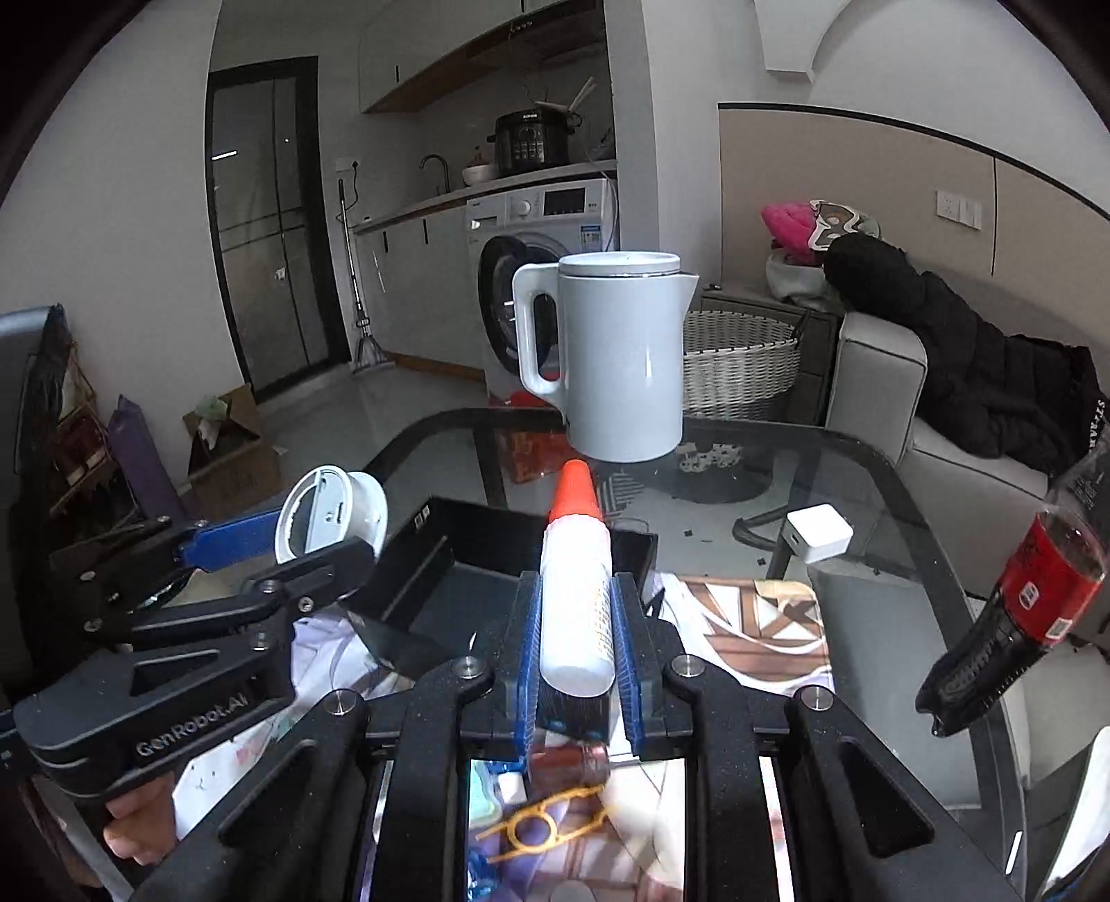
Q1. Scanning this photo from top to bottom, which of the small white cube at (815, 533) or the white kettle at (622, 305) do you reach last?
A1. The small white cube.

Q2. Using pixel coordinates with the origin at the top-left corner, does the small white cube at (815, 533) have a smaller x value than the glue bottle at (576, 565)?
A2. No.

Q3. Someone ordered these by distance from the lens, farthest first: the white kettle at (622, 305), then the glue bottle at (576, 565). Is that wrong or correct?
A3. Correct.

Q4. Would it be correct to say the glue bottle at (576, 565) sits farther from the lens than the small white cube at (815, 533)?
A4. No.

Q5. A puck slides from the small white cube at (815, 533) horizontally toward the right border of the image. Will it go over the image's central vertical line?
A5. No.

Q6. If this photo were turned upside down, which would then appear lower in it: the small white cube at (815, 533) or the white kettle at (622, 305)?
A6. The white kettle.

